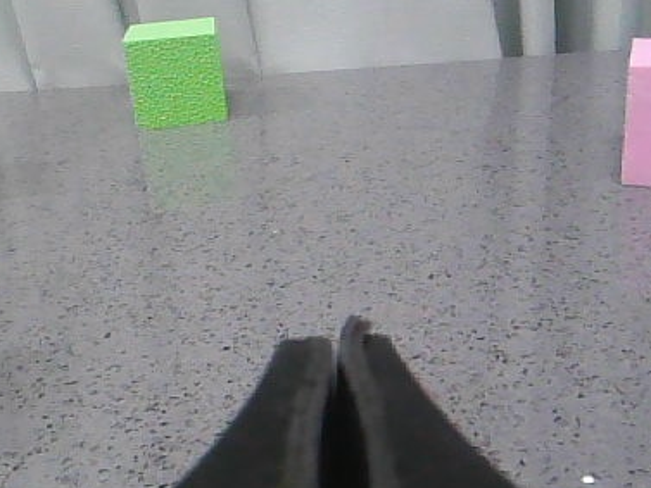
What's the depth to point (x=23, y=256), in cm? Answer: Around 39.8 cm.
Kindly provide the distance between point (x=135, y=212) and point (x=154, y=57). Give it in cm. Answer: Somewhere around 15.2 cm.
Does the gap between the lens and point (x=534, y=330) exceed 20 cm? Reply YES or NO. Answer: YES
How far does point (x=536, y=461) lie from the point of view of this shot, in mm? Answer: Looks like 241 mm.
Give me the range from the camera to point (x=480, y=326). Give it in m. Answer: Roughly 0.307 m.
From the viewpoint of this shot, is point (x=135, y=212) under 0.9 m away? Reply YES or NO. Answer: YES
